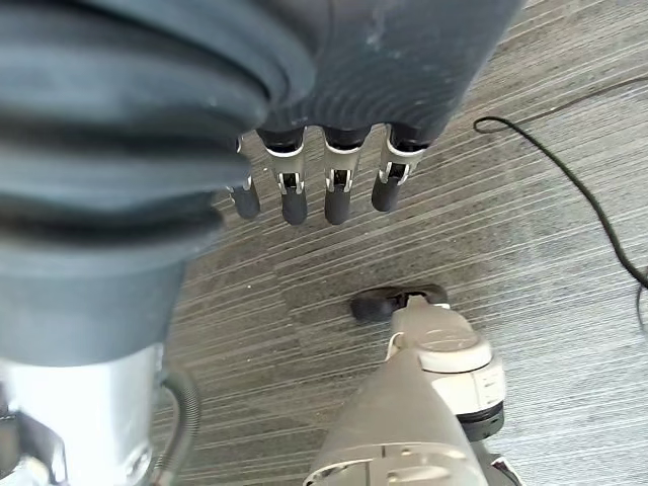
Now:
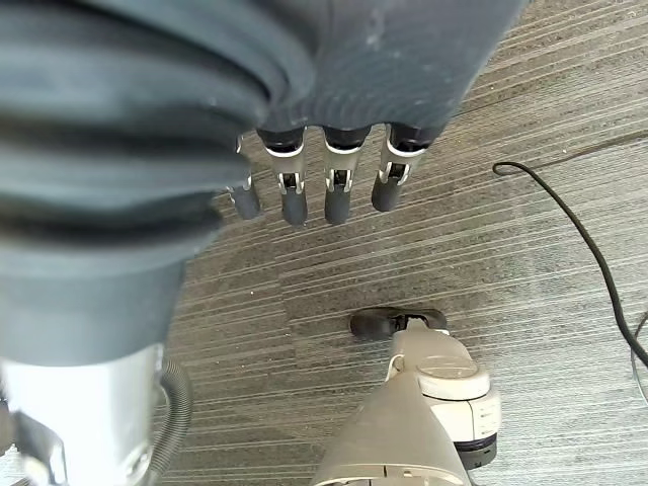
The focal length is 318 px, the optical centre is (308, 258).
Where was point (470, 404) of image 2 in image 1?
[472, 375]
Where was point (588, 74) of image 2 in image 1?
[570, 26]
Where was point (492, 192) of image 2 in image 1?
[482, 159]
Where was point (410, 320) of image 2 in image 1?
[410, 298]
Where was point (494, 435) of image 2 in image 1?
[500, 404]
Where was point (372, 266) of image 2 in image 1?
[366, 248]
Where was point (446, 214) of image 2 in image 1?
[436, 186]
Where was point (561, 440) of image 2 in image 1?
[572, 402]
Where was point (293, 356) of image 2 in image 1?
[297, 346]
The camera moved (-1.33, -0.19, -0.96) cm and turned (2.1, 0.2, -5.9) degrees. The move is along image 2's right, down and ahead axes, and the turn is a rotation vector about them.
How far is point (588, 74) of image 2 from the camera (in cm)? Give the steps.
In image 1: (570, 26)
Lens distortion: small
With the camera's turn undone = (570, 26) rotated by (-2.1, -0.2, 5.9) degrees = (583, 71)
Disparity in x = 583 − 588 = -5 px, too small to triangulate
Depth ≈ 53.9 cm
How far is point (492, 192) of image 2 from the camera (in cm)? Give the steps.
In image 1: (482, 159)
Lens distortion: small
With the camera's turn undone = (482, 159) rotated by (-2.1, -0.2, 5.9) degrees = (487, 190)
Disparity in x = 487 − 492 = -5 px, too small to triangulate
Depth ≈ 58.8 cm
